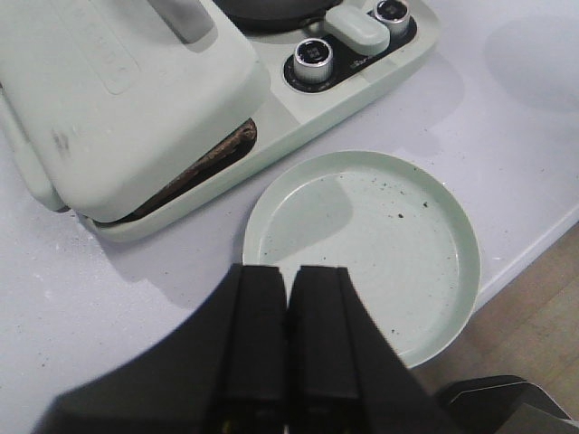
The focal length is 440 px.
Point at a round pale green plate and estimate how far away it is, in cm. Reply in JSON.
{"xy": [363, 212], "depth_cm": 38.3}
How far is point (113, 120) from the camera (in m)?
0.298
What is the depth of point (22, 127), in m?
0.338
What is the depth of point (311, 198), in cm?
39.0
